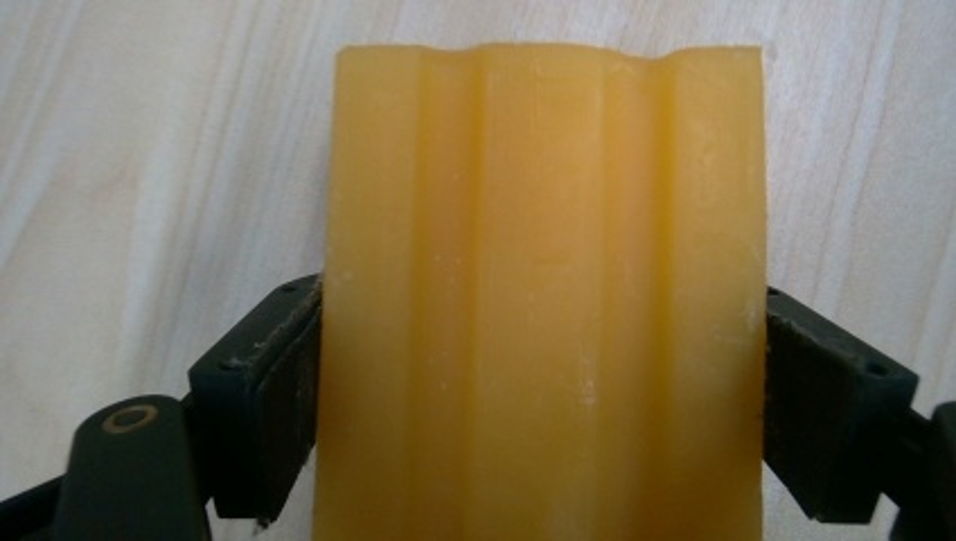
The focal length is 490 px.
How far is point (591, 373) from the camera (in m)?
0.07
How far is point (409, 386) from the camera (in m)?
0.07
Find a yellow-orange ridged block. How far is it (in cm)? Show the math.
Pixel: (542, 226)
Endpoints: (323, 291), (765, 291)
Size in the image = 765 - 323 = 442 px
Physical size ≈ 6.7 cm
Distance from the camera = focal length × physical size / size in the image = 490 × 6.7 / 442 = 7.4 cm
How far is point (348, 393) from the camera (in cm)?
7.4
